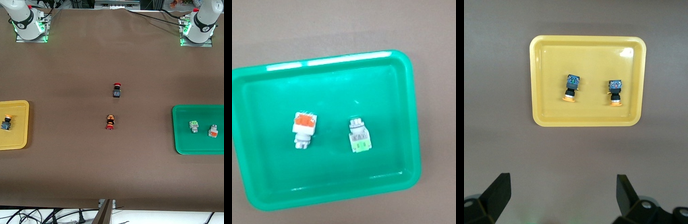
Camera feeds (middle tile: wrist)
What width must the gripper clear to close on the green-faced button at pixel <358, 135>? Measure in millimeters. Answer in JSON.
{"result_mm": 37}

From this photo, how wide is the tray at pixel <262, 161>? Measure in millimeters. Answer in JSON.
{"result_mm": 333}

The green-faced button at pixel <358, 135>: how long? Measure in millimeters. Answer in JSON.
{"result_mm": 62}

